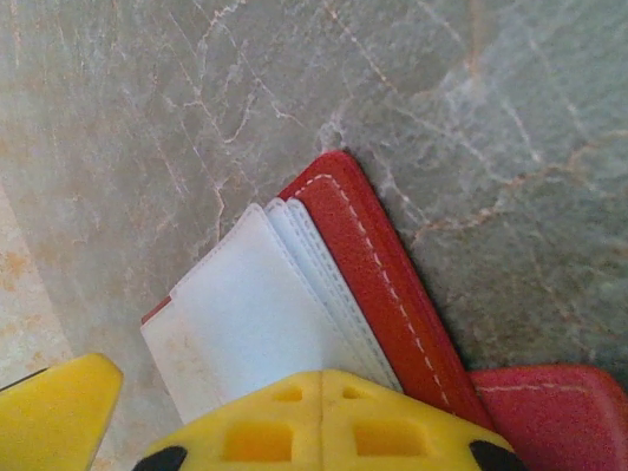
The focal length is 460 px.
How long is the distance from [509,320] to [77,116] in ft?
0.626

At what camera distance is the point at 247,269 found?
107 millimetres

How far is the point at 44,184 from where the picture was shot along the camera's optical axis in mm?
316

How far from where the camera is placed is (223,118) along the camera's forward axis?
0.102 meters

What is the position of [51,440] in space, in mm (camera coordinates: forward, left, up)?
(171, 95, -74)

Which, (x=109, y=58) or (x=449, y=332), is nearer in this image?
(x=449, y=332)

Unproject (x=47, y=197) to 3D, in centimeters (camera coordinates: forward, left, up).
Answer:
(32.0, 18.4, 2.6)

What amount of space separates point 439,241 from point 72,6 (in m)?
0.151

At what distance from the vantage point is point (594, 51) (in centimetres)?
4.4

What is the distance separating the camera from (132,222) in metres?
0.183

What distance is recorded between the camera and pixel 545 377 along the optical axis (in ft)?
0.198

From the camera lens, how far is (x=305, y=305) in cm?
9.3

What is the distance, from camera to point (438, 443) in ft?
0.212

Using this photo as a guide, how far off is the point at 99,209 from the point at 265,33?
16.8cm

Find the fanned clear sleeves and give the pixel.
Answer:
(254,315)

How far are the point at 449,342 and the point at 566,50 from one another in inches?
1.75

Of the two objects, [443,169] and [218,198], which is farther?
[218,198]

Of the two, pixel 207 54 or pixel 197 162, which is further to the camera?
pixel 197 162
